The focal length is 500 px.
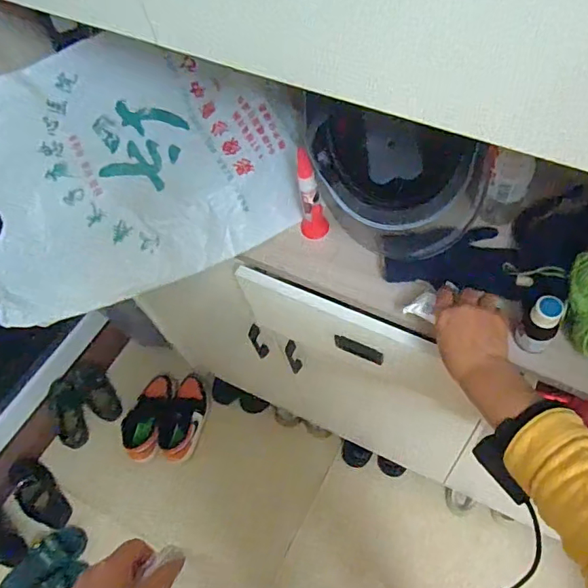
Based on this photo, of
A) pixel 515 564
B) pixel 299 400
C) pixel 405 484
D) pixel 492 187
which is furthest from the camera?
pixel 299 400

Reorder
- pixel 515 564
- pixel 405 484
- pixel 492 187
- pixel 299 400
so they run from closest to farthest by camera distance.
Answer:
pixel 492 187, pixel 515 564, pixel 405 484, pixel 299 400

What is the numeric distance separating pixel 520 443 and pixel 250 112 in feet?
1.721

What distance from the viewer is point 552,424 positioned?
407 millimetres

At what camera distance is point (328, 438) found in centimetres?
145.4

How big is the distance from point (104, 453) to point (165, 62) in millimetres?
1192

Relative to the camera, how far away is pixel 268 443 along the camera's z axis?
1.495 m

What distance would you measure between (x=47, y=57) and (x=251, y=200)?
1.047ft

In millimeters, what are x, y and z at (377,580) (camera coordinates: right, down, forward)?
(221, 743, 1244)

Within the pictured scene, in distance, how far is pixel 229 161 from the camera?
68.2 centimetres

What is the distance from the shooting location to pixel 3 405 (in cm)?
161.1

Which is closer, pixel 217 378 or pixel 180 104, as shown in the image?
pixel 180 104

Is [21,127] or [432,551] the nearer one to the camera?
[21,127]

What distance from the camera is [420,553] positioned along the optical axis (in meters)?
1.250

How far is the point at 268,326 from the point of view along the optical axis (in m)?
1.550

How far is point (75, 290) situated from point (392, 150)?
0.456m

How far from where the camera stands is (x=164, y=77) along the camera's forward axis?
69.8 centimetres

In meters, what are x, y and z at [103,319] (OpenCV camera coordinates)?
(-0.604, 0.088, 1.724)

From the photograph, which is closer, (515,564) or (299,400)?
(515,564)

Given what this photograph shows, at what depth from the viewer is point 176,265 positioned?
66.1 centimetres

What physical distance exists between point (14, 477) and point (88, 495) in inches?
10.95

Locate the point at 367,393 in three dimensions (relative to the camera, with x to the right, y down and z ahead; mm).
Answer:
(227, 297, 1455)

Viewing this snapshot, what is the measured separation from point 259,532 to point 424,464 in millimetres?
496
